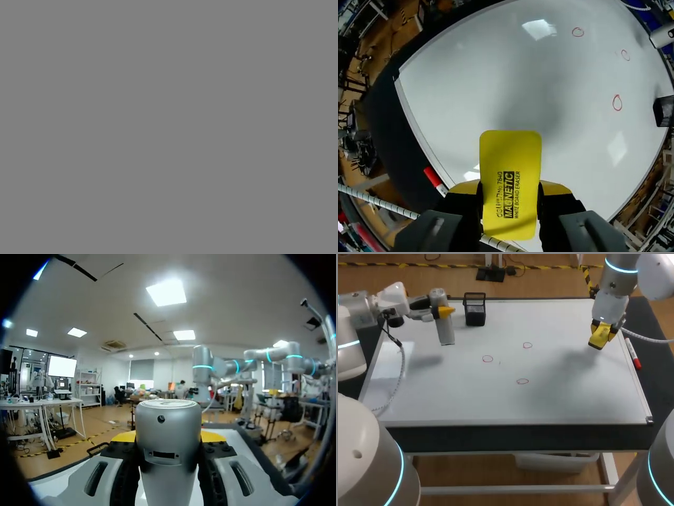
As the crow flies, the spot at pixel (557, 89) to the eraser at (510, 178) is 162 mm.
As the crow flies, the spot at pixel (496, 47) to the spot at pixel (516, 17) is 89 mm.
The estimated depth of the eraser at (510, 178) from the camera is 93 mm.
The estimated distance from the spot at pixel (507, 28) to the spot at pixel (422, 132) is 241 mm.
